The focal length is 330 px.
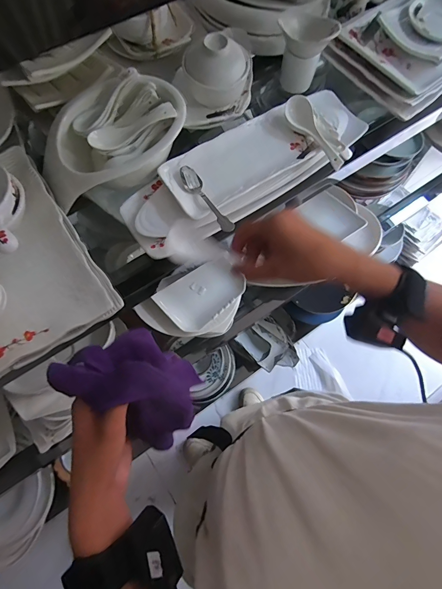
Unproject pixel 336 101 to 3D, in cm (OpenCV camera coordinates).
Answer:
(22.4, -37.5, 63.8)

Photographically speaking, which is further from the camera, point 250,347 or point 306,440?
point 250,347

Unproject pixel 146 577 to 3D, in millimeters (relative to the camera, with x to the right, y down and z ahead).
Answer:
(-65, 248, 288)

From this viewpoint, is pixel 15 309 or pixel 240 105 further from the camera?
pixel 240 105

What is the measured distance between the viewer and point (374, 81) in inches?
24.69

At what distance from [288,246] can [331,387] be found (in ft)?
4.091

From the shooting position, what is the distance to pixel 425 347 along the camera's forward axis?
15.22 inches

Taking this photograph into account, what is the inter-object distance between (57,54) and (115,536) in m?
0.668

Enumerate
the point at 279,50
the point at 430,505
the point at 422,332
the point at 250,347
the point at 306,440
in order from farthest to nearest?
1. the point at 250,347
2. the point at 279,50
3. the point at 422,332
4. the point at 306,440
5. the point at 430,505

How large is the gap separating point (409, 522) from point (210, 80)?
0.597 metres

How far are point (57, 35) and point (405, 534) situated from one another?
84.4 cm

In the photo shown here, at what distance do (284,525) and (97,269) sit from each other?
398mm

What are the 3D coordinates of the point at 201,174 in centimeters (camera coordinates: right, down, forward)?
(-3.1, -19.4, 53.1)

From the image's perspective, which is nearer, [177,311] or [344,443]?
[344,443]

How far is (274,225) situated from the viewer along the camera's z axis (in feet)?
1.100

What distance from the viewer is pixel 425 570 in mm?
161

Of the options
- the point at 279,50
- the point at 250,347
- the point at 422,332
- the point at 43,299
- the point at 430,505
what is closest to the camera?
the point at 430,505

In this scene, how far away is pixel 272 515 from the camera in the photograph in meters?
0.269

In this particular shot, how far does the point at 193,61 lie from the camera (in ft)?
1.733

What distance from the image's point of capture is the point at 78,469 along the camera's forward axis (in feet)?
1.007

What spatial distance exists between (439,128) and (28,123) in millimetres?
1149

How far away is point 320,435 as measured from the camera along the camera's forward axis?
0.321m

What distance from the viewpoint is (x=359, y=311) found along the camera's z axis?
37.8cm
